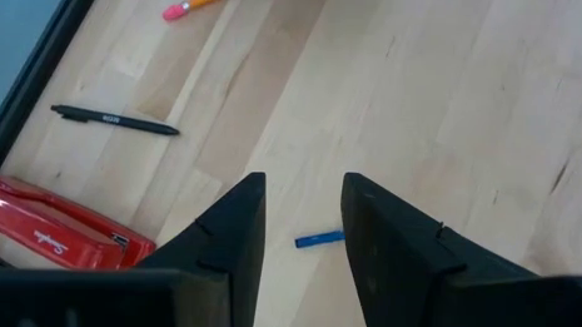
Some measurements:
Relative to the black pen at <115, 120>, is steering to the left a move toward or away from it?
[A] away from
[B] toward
B
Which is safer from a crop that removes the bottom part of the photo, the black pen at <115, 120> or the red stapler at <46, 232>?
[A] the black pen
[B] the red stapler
A
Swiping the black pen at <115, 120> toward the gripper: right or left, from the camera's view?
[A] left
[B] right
B
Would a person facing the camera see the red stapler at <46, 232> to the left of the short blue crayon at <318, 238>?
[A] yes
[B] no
B
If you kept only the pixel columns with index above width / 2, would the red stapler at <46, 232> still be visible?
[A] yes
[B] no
B
